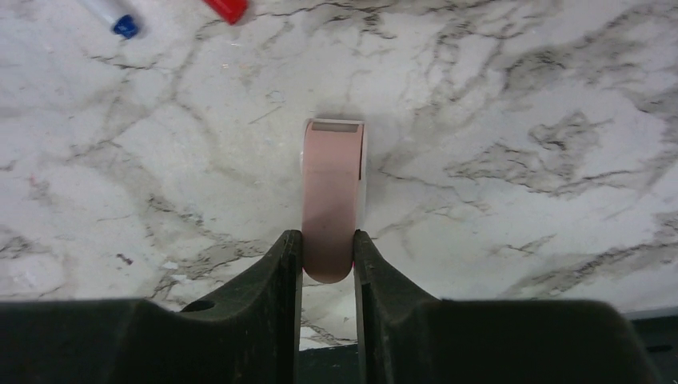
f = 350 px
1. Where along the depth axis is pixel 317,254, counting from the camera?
About 14.1 centimetres from the camera.
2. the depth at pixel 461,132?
16.0 centimetres, roughly.
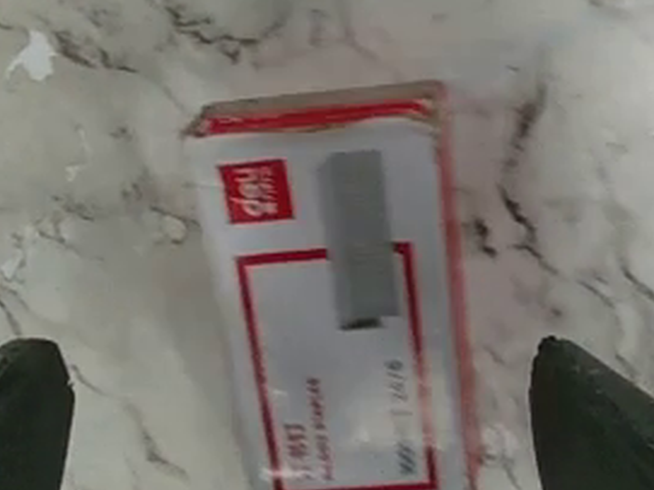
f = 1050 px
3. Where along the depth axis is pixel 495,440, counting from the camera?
About 18.3 centimetres from the camera.
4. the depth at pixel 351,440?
16.9 centimetres, roughly.
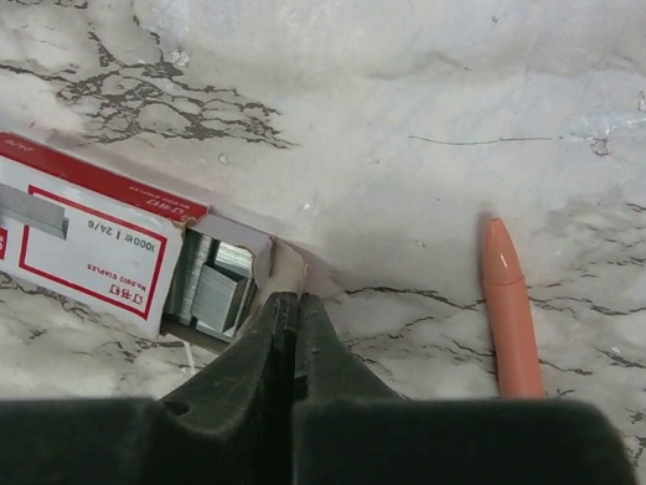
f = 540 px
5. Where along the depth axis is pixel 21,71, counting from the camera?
About 15.5 centimetres from the camera.
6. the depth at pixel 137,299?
15.6 centimetres, roughly.
